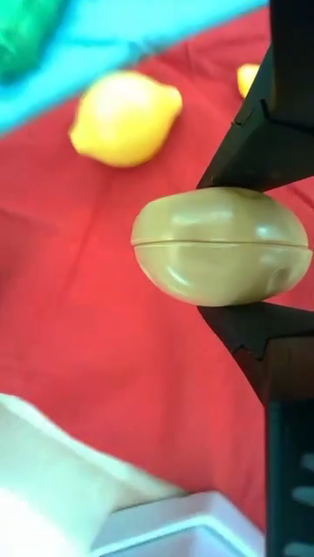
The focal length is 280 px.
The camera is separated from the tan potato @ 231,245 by seventy-seven millimetres.
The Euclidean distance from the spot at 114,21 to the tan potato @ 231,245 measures one hundred eighty-three millimetres.
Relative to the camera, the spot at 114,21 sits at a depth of one hundred seventy-two millimetres.
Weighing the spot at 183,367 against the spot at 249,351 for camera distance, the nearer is the spot at 249,351.
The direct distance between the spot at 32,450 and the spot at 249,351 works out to one hundred seventy-five millimetres.
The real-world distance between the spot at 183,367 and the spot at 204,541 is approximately seventy-five millimetres.
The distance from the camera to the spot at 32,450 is one hundred seventy-four millimetres.
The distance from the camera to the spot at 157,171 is one hundred sixty-four millimetres.
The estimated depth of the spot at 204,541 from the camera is one hundred twenty-six millimetres.
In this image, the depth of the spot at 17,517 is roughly one hundred seventy-three millimetres.
